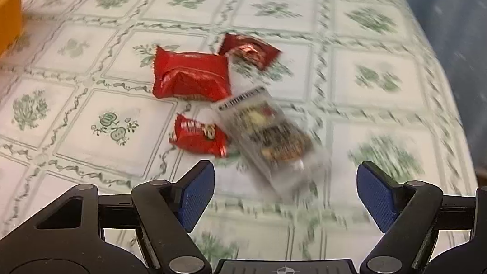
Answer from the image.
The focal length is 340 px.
The estimate for the length of the small red candy at (199,135) is 38 mm.
Depth-wise, of the dark red packet at (250,49) and the small red candy at (199,135), the nearer is the small red candy.
The vector from the small red candy at (199,135) to the large red packet at (191,75) has a length of 49 mm.
